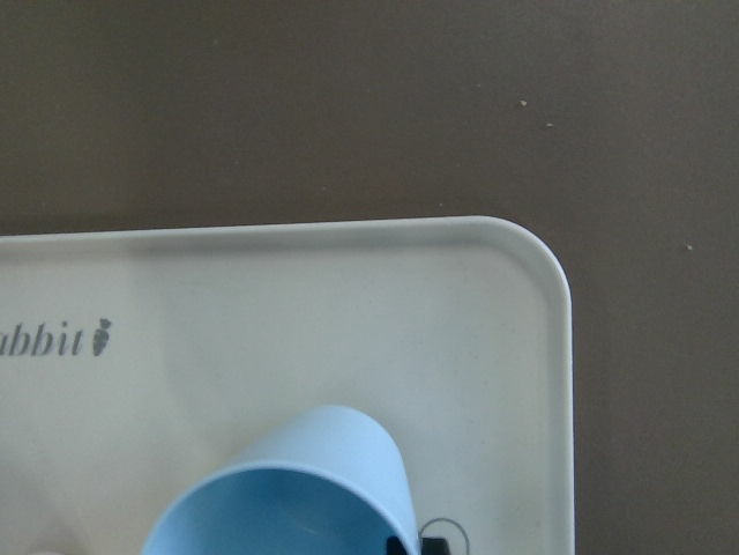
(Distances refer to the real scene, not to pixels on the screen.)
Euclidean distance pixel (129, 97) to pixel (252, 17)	6.2 cm
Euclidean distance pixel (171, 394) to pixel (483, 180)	15.9 cm
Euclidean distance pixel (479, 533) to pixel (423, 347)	7.9 cm
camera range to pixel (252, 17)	21.8 cm
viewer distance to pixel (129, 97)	22.7 cm
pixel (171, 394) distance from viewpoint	23.1 cm
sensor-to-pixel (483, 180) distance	21.0 cm
